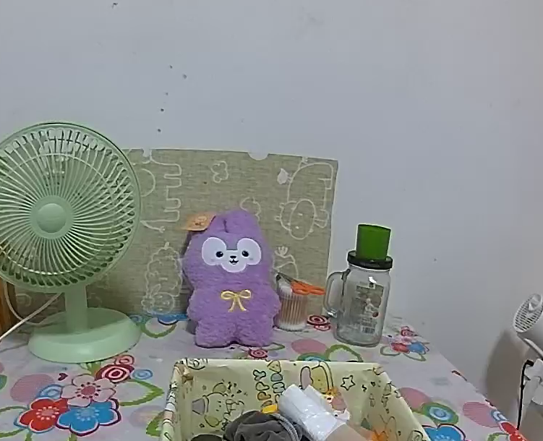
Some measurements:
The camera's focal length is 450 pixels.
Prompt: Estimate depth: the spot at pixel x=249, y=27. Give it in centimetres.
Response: around 70.7 cm

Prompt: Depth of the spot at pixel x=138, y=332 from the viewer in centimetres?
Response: around 63.9 cm

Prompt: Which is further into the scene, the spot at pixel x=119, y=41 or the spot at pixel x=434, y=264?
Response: the spot at pixel x=434, y=264

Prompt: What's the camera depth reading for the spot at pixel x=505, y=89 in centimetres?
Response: around 82.0 cm

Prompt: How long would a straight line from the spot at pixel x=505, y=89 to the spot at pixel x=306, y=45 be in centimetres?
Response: around 42.8 cm

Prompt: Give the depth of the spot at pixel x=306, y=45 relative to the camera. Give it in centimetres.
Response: around 73.1 cm

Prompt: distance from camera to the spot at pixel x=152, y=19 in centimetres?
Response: around 67.2 cm

